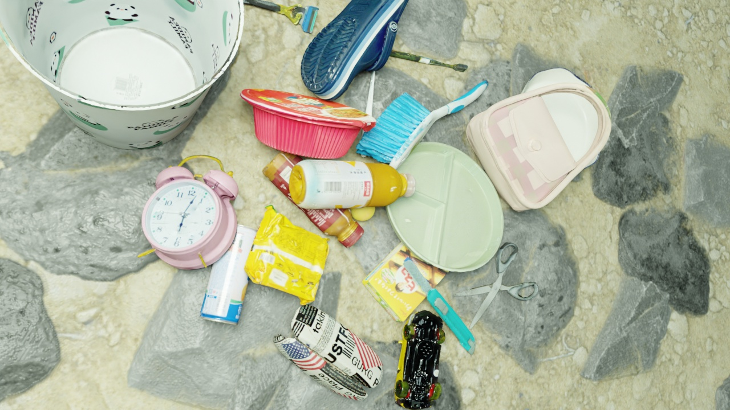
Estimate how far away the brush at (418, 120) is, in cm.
88.5
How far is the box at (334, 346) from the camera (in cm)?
75.7
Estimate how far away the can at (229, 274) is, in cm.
72.6
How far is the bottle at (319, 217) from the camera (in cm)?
78.8
